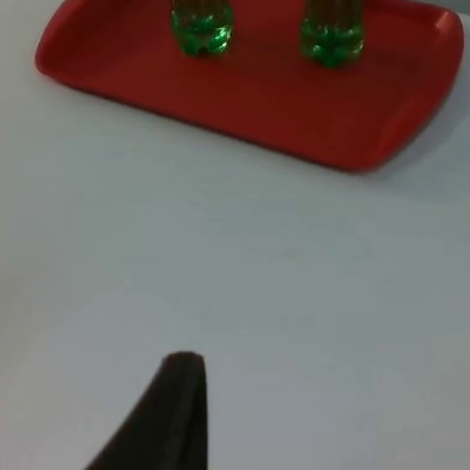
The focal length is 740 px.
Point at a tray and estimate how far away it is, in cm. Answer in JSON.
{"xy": [264, 94], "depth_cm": 67.0}
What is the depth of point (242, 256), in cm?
54.1
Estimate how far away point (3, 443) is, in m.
0.44
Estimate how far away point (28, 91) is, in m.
0.69
